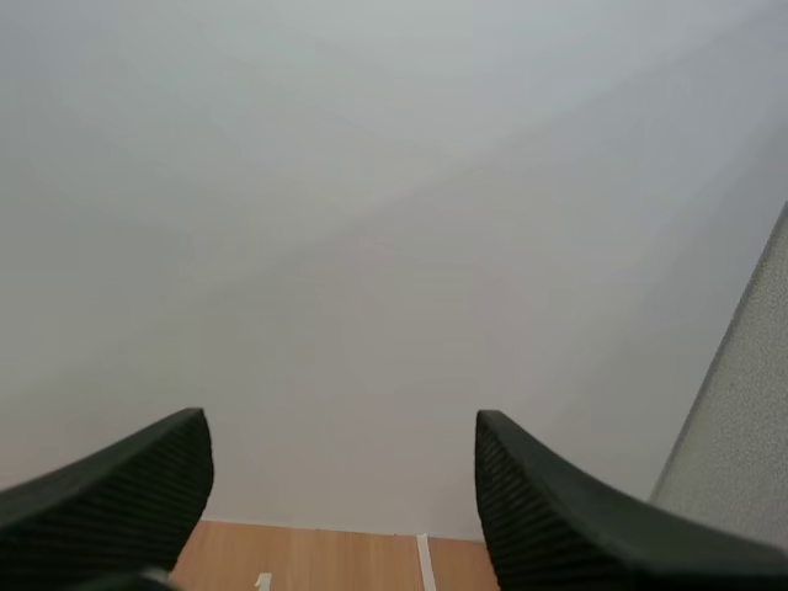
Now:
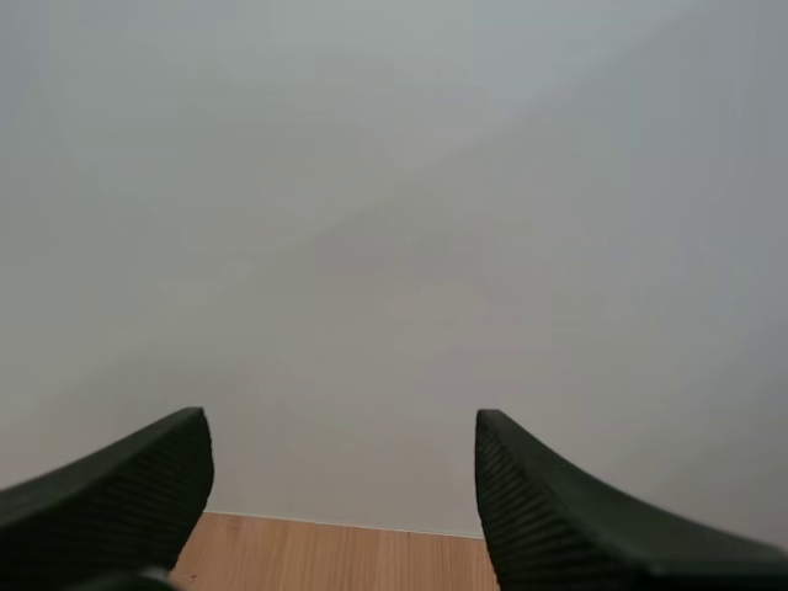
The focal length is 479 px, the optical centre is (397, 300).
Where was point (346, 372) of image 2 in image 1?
[280, 372]
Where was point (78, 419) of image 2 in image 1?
[36, 411]
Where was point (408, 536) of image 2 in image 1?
[316, 533]
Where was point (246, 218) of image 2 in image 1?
[224, 246]
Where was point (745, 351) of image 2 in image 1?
[557, 366]
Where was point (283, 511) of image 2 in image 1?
[208, 510]
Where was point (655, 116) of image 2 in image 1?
[488, 205]
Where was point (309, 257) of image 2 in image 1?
[265, 278]
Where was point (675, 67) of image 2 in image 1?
[496, 179]
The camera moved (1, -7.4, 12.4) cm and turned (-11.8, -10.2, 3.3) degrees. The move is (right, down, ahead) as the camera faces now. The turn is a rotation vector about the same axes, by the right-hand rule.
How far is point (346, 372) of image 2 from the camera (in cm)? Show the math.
Same point in image 1: (280, 372)
Lens distortion: small
Corrected for the turn = (280, 372) rotated by (11.8, 10.2, -3.3) degrees = (370, 276)
Parallax in y = 276 - 372 = -96 px
Pixels from centre = 276 - 300 = -24 px
Depth = (focal length × move down - pixels from centre × move ahead) / parallax = (479 × (-7.4) - (-24) × 12.4) / (-96) = (-3544.6 - (-297.6)) / (-96) = -3247 / (-96) = 33.8 cm
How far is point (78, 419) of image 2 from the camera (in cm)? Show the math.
Same point in image 1: (36, 411)
Lens distortion: small
Corrected for the turn = (36, 411) rotated by (11.8, 10.2, -3.3) degrees = (166, 320)
Parallax in y = 320 - 419 = -99 px
Pixels from centre = 320 - 300 = 20 px
Depth = (focal length × move down - pixels from centre × move ahead) / parallax = (479 × (-7.4) - 20 × 12.4) / (-99) = (-3544.6 - 248) / (-99) = -3792.6 / (-99) = 38.3 cm
